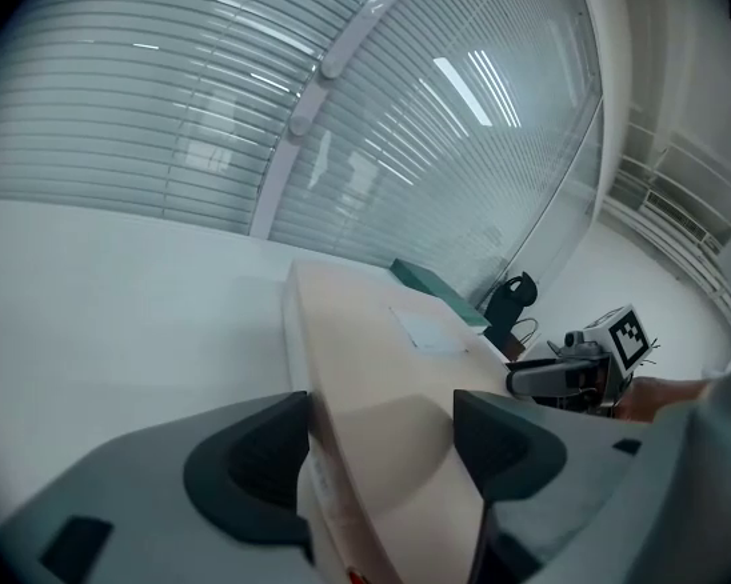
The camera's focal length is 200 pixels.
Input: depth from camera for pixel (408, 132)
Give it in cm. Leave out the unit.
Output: 34.3
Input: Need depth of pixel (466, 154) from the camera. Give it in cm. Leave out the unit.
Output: 42.6
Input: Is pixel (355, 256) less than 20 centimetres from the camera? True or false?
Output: False
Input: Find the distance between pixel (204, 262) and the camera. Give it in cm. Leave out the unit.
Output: 22.5
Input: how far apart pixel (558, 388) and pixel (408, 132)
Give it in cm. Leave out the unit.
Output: 48.4
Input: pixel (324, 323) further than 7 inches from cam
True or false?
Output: False
